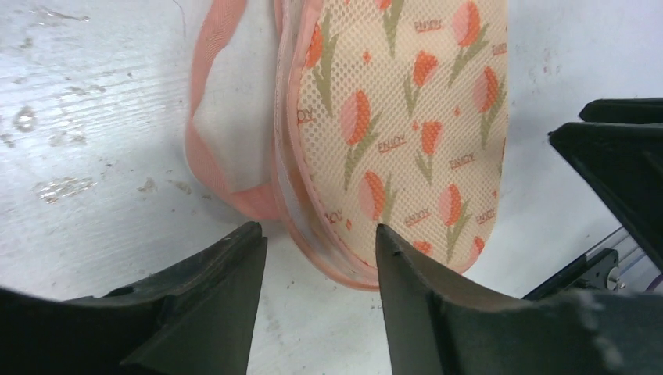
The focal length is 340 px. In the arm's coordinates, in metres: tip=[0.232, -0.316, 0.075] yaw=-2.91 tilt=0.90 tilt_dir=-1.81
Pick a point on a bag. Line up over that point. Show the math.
Bag: at (392, 108)
Going straight down, the gripper lands at: (288, 217)
Offset right in the picture ~ 0.065 m
Offset up in the picture ~ 0.061 m
Picture right, in the arm's axes = (cos(yaw), sin(yaw)) = (cos(-2.91), sin(-2.91)) = (-0.973, -0.230)
Picture up, in the arm's axes = (-sin(yaw), cos(yaw)) = (0.230, -0.973)
Move = offset right * picture right + offset up * picture up = 0.065 * (-0.973, -0.230) + 0.061 * (0.230, -0.973) = (-0.049, -0.074) m
New position = tip + move = (0.232, -0.316) + (-0.049, -0.074) = (0.183, -0.390) m
Length of the move = sqrt((-0.049)**2 + (-0.074)**2) = 0.089 m
Already lined up (within 0.02 m)? 0.089 >= 0.02, so no
